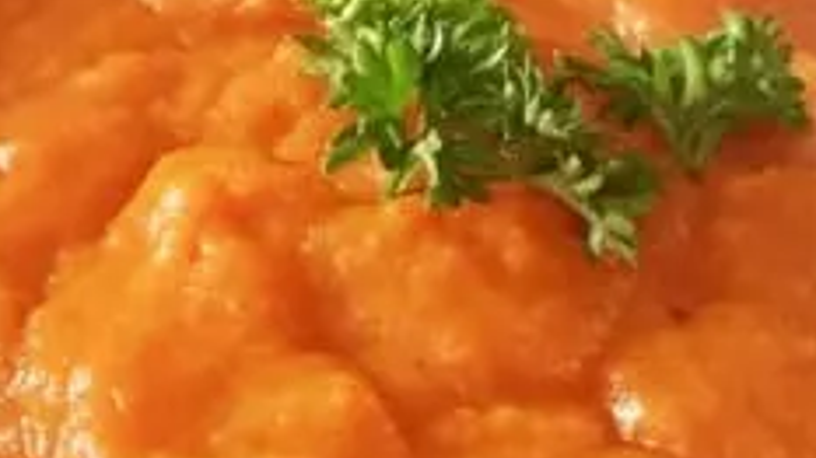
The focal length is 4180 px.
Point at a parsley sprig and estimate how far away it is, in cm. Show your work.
Position in the image: (520, 106)
Edges: (306, 64), (803, 124)
Size in pixels = √((803 − 306)² + (124 − 64)²) = 501 px
Real size ≈ 5.3 cm
Distance = focal length × real size ÷ size in pixels = 4180 × 5.3 ÷ 501 = 44.2 cm
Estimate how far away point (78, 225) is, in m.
0.462
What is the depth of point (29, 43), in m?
0.501
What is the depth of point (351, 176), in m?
0.452
